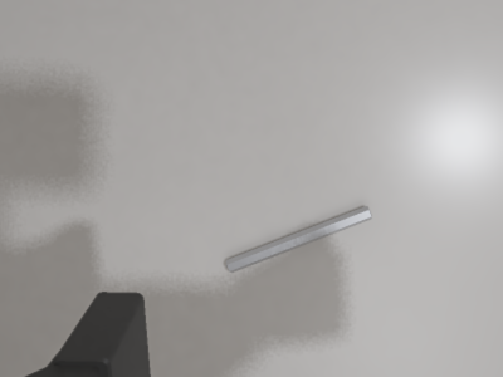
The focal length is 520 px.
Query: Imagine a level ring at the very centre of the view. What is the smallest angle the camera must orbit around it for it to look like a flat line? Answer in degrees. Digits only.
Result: 83
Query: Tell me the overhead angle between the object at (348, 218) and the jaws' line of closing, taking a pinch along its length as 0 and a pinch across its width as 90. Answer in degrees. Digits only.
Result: 23
